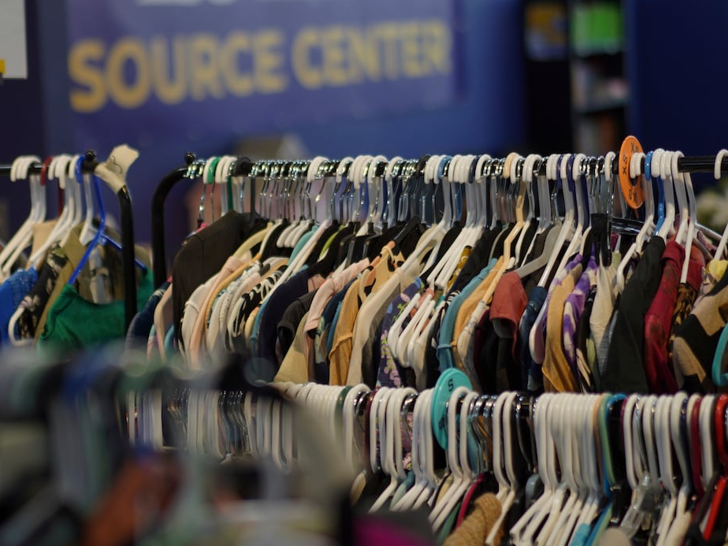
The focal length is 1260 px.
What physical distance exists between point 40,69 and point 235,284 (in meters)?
2.39

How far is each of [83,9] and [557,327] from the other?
167 inches

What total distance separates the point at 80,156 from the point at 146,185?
384cm

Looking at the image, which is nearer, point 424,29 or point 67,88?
point 67,88

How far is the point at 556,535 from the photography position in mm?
1728

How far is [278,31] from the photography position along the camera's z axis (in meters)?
7.15

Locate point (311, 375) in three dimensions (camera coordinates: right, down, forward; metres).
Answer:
(-0.09, 0.18, 2.21)

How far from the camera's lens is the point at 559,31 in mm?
9659

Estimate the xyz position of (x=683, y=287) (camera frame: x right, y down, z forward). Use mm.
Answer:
(533, 23, 2138)

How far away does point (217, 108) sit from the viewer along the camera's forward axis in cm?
673

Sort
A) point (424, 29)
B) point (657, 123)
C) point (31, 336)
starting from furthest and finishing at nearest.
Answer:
1. point (657, 123)
2. point (424, 29)
3. point (31, 336)

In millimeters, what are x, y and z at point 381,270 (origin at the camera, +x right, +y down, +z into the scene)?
(32, -5, 2292)

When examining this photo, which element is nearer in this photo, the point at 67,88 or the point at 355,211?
the point at 355,211

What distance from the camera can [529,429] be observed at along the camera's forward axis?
1821 mm

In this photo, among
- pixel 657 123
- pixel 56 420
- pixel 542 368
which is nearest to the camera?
pixel 56 420

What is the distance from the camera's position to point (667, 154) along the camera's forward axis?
219 centimetres

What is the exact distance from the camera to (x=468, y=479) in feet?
6.04

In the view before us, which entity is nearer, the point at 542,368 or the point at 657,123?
the point at 542,368

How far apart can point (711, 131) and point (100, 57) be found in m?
6.77

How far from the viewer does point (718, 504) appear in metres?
1.68

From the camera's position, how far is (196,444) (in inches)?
73.3

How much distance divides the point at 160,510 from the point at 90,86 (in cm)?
504

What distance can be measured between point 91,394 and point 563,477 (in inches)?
36.9
